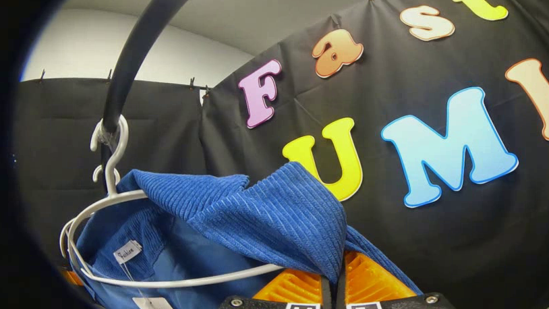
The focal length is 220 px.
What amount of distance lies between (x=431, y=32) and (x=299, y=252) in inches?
32.91

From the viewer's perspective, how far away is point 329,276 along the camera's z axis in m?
0.096

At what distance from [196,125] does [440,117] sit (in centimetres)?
130.3

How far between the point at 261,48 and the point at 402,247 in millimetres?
2927

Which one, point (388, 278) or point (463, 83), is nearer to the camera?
point (388, 278)

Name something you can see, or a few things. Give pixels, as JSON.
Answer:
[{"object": "white hanger", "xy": [112, 179]}, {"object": "black rail", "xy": [150, 27]}, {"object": "blue garment", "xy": [264, 216]}]

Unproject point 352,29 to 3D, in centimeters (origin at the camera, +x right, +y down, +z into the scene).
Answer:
(28.4, -59.2, 71.0)

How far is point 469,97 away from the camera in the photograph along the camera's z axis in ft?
1.345

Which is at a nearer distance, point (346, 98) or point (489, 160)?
point (489, 160)

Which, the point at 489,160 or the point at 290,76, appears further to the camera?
the point at 290,76

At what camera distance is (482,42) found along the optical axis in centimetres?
35.7

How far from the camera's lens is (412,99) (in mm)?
539

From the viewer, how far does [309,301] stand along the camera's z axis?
0.075 metres

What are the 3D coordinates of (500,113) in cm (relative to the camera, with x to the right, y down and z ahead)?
(62.1, -13.3, 34.0)

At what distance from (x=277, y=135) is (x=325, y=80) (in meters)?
0.319

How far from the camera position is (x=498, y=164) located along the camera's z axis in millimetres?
345

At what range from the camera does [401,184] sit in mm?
550

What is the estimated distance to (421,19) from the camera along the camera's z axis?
19.94 inches
